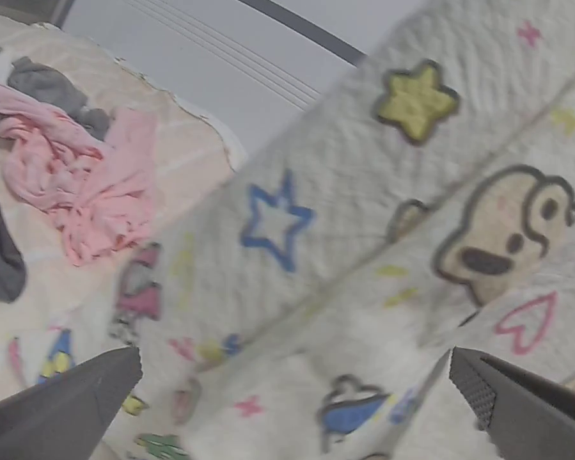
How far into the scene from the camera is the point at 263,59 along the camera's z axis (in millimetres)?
836

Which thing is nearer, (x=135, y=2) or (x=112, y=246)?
(x=112, y=246)

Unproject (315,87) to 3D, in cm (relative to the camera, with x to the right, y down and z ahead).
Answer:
(7.4, -37.4, 82.2)

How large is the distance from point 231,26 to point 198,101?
240mm

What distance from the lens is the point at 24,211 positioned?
323mm

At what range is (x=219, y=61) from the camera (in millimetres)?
870

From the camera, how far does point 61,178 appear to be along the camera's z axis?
0.345 metres

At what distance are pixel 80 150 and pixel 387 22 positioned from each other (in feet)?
2.549

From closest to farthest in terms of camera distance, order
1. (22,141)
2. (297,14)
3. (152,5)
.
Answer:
(22,141), (297,14), (152,5)

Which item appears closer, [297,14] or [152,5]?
[297,14]

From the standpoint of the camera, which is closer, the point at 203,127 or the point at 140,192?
the point at 140,192

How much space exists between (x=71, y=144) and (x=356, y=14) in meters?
0.752

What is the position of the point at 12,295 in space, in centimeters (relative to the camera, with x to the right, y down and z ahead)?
(-24.9, 6.6, 24.9)

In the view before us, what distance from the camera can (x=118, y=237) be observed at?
0.382 meters

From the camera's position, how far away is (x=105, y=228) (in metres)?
0.364

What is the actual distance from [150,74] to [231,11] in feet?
1.044

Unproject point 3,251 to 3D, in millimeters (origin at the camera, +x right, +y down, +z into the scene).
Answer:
(-249, 25, 239)

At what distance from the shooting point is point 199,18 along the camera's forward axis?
0.851m

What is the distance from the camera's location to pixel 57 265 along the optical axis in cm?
31.2

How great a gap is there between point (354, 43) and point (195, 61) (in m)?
0.467

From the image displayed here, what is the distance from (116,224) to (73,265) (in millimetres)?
71

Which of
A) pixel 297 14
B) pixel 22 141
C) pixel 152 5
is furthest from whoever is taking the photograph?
pixel 152 5

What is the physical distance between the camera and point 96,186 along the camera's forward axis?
1.208ft
